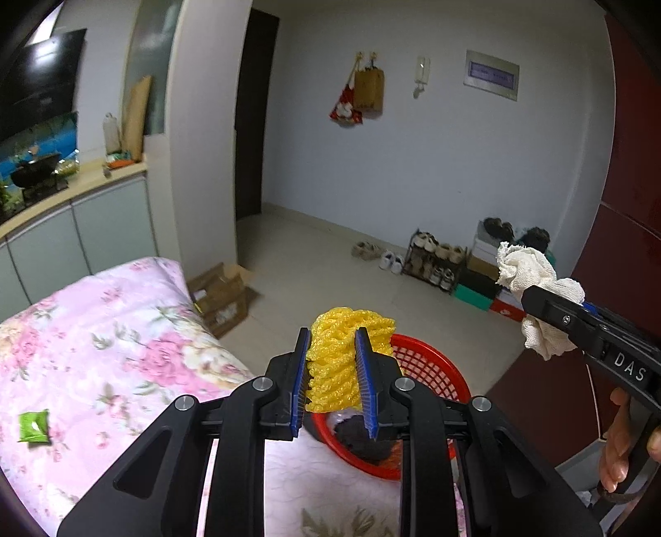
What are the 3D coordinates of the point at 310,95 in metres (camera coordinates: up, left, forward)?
(1.471, 0.165, 1.715)

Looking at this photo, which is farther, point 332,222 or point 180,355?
point 332,222

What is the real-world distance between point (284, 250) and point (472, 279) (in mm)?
1354

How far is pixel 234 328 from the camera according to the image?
117.1 cm

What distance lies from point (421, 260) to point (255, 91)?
1971 mm

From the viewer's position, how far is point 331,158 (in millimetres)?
1920

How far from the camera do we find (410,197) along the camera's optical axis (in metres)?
1.75

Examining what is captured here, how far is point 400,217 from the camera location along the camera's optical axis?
6.118ft

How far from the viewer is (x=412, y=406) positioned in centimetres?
6.4

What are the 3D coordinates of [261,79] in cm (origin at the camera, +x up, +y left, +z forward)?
(171.7, 60.2, 169.5)

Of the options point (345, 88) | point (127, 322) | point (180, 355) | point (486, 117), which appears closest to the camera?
point (180, 355)

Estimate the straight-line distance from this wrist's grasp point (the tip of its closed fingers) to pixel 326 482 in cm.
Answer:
14.6

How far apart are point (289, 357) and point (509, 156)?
185.9cm

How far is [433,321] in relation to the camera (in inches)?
54.98

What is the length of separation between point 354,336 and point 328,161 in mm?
2065

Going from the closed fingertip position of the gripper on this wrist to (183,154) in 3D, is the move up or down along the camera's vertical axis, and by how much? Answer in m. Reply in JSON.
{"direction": "up", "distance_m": 0.481}

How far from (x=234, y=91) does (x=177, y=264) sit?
2.637 ft

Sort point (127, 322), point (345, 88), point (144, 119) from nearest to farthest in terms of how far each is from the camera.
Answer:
point (127, 322) → point (144, 119) → point (345, 88)

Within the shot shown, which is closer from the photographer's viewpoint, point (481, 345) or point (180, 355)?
point (180, 355)

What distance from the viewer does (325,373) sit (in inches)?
3.87

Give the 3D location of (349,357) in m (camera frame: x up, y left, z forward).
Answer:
(-0.035, -0.008, 0.104)

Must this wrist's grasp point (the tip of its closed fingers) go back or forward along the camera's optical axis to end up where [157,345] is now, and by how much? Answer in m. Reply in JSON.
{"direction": "forward", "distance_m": 0.121}

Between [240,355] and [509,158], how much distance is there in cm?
196.7

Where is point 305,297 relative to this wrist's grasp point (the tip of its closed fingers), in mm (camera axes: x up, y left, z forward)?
(-95, 138, 1316)

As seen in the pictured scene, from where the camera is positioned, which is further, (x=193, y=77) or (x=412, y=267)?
(x=412, y=267)

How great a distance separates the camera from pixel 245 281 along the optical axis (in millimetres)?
1150

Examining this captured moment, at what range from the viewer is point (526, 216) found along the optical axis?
1.34 metres
